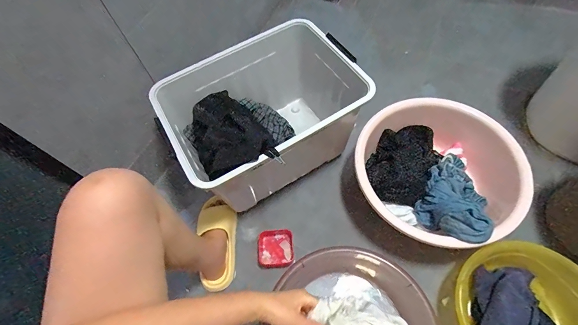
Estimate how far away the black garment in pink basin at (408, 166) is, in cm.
79.2
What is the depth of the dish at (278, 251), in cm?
79.2
